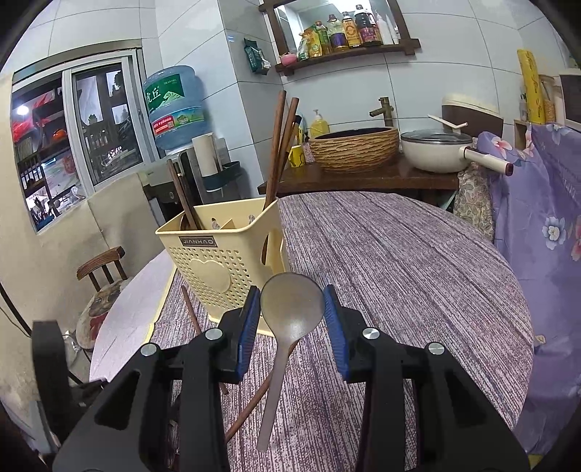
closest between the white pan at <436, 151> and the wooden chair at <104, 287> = The white pan.
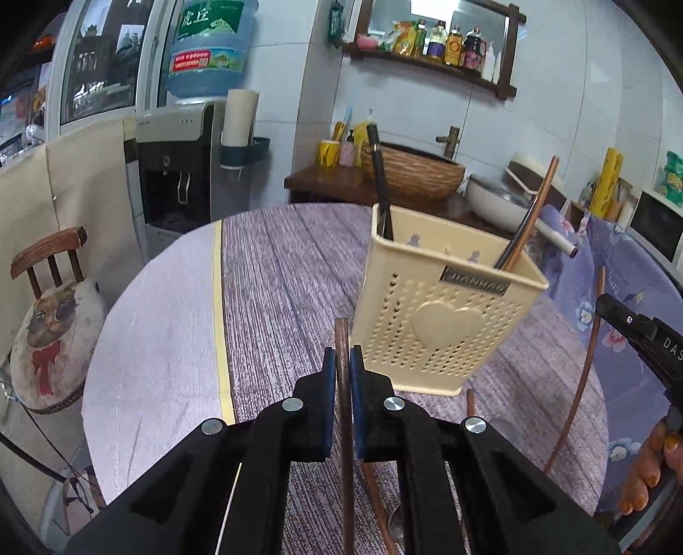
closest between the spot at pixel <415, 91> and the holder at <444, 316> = The holder at <444, 316>.
